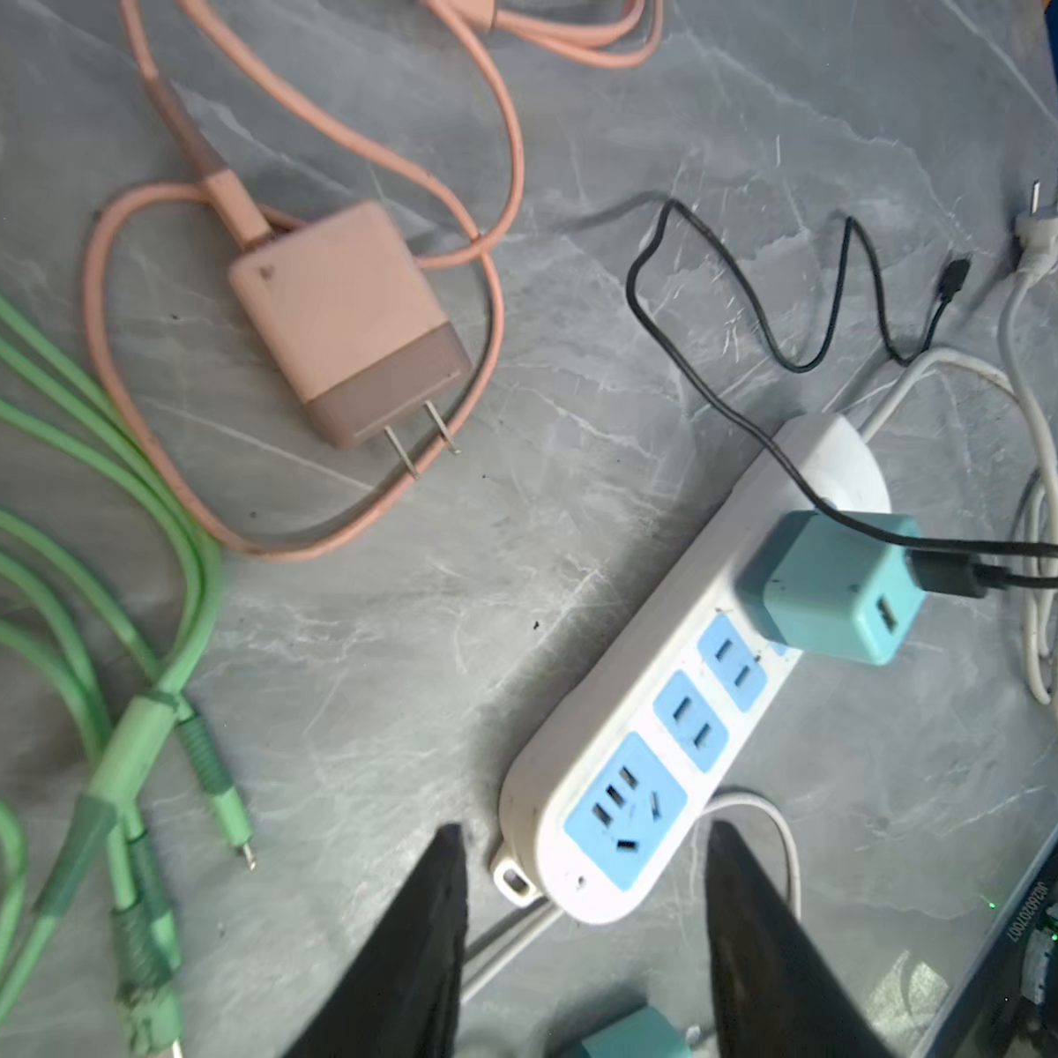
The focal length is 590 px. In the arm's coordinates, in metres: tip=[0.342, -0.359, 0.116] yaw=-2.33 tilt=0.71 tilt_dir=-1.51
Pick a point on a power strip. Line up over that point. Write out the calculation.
Power strip: pixel (690, 723)
Going straight down, the gripper lands at: (428, 706)
Gap right in the picture ≈ 0.077 m
Gap up in the picture ≈ -0.010 m
Picture right, in the arm's axes = (cos(yaw), sin(yaw)) = (cos(-2.33), sin(-2.33)) = (-0.688, -0.725)
Picture up, in the arm's axes = (-sin(yaw), cos(yaw)) = (0.725, -0.688)
Move = gap right * picture right + gap up * picture up = 0.077 * (-0.688, -0.725) + (-0.010) * (0.725, -0.688) = (-0.060, -0.049) m
Target = tip + move = (0.342, -0.359) + (-0.060, -0.049) = (0.282, -0.408) m
Distance to move = sqrt((-0.060)^2 + (-0.049)^2) = 0.077 m
Lined up to begin with (within 0.02 m)? 0.077 >= 0.02, so no
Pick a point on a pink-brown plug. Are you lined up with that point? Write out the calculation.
Pink-brown plug: pixel (350, 320)
Going straight down, the gripper lands at: (428, 706)
Gap right in the picture ≈ -0.028 m
Gap up in the picture ≈ 0.096 m
Picture right, in the arm's axes = (cos(yaw), sin(yaw)) = (cos(-2.33), sin(-2.33)) = (-0.688, -0.725)
Picture up, in the arm's axes = (-sin(yaw), cos(yaw)) = (0.725, -0.688)
Move = gap right * picture right + gap up * picture up = -0.028 * (-0.688, -0.725) + 0.096 * (0.725, -0.688) = (0.089, -0.046) m
Target = tip + move = (0.342, -0.359) + (0.089, -0.046) = (0.431, -0.405) m
Distance to move = sqrt(0.089^2 + (-0.046)^2) = 0.100 m
Lined up (within 0.02 m)? 0.100 >= 0.02, so no
